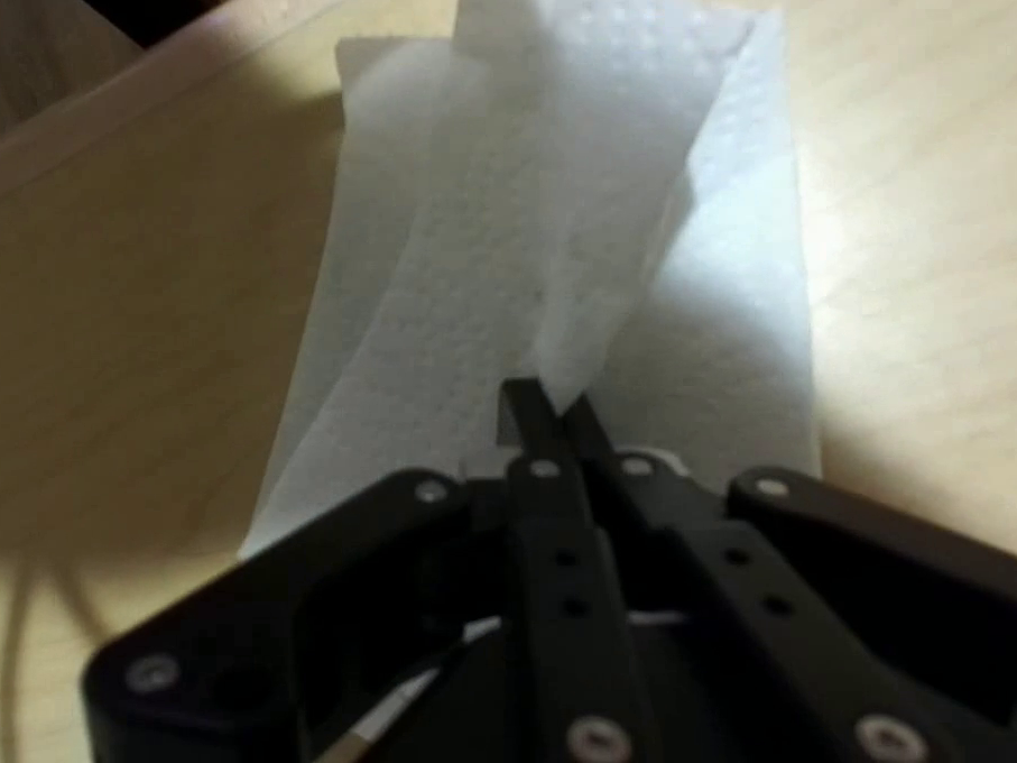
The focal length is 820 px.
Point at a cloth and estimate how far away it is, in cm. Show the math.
Position in the image: (462, 270)
Opposite edges: (322, 259), (798, 214)
Apparent size = √((798 − 322)² + (259 − 214)²) = 478 px
True size ≈ 10.2 cm
Distance = focal length × true size ÷ apparent size = 820 × 10.2 ÷ 478 = 17.5 cm
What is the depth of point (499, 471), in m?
0.135
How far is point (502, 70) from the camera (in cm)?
17.0
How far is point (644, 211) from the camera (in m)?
0.165
